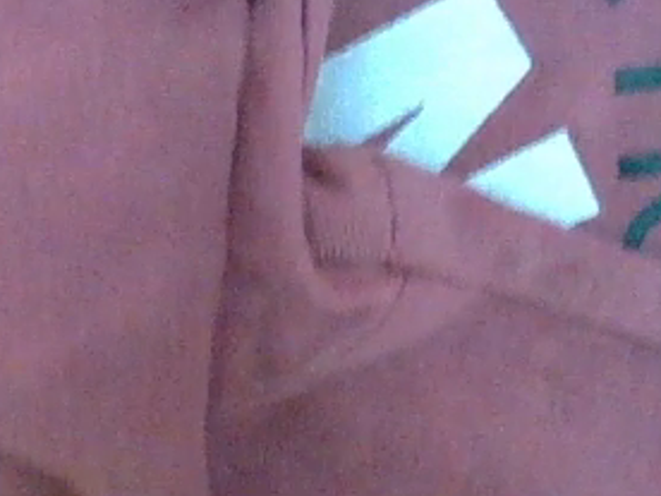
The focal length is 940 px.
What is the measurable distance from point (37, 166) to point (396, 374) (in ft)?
0.147

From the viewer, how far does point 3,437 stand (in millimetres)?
82

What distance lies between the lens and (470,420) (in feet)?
0.341

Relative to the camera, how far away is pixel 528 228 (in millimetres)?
104

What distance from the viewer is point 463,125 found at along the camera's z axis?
105mm

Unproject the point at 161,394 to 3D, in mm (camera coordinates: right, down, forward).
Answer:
(-16, 14, 85)

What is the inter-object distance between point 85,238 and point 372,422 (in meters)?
0.039

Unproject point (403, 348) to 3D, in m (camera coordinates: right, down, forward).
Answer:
(0.008, 0.011, 0.103)

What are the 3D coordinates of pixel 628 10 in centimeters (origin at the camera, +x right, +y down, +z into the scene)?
(3.2, -2.5, 10.7)

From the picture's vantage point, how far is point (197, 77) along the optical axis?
85mm

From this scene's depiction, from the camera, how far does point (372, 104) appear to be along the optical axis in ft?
0.343

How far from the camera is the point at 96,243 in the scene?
82 millimetres

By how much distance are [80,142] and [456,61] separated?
4.4 cm

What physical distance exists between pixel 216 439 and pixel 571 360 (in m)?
0.039

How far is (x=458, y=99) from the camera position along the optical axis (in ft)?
0.346

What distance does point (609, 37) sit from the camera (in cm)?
10.7
